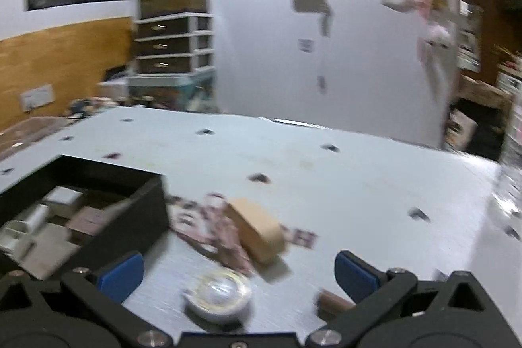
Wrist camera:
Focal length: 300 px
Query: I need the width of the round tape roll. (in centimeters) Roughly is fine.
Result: 5
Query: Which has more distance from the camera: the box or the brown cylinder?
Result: box
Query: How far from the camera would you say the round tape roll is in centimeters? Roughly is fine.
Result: 23
